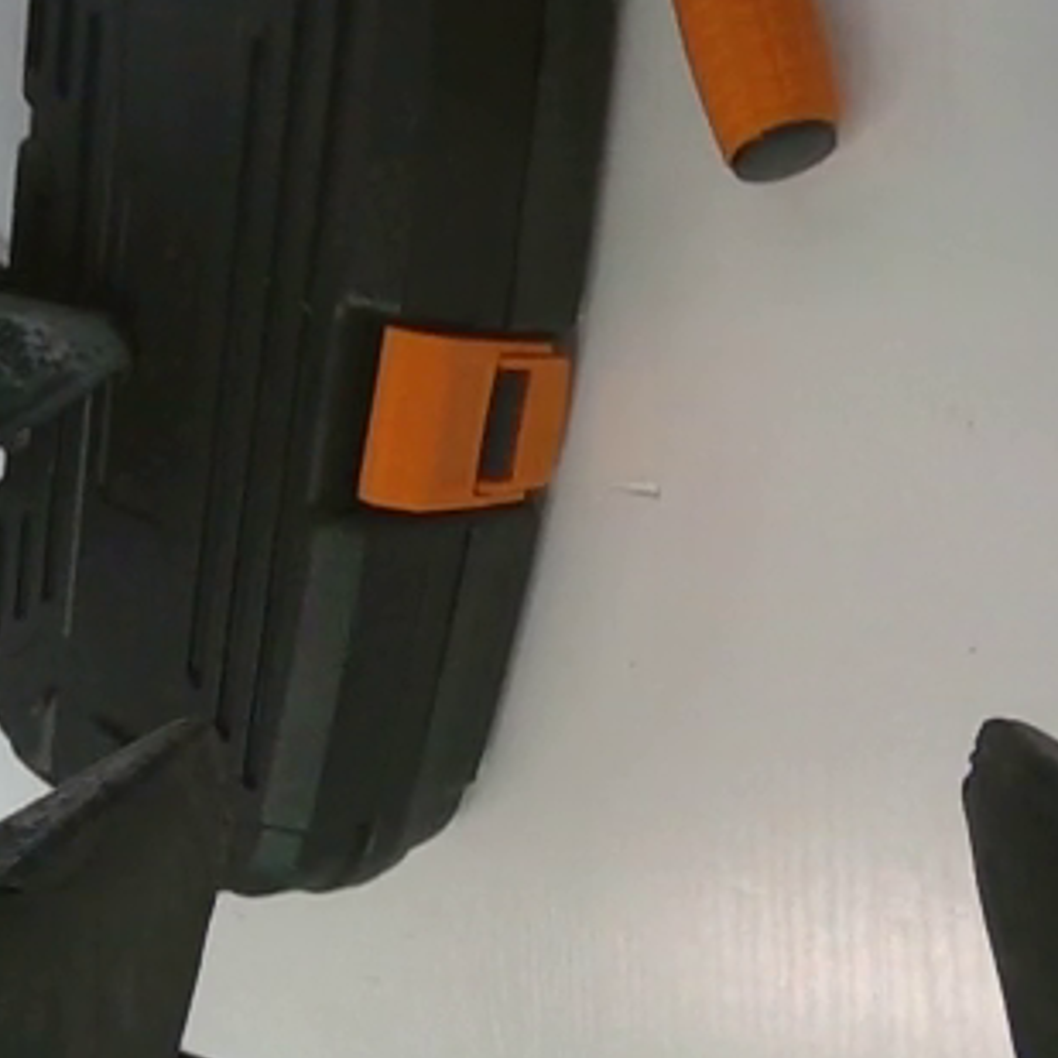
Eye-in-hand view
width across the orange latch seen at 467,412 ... 35 mm.
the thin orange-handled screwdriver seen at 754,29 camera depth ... 250 mm.
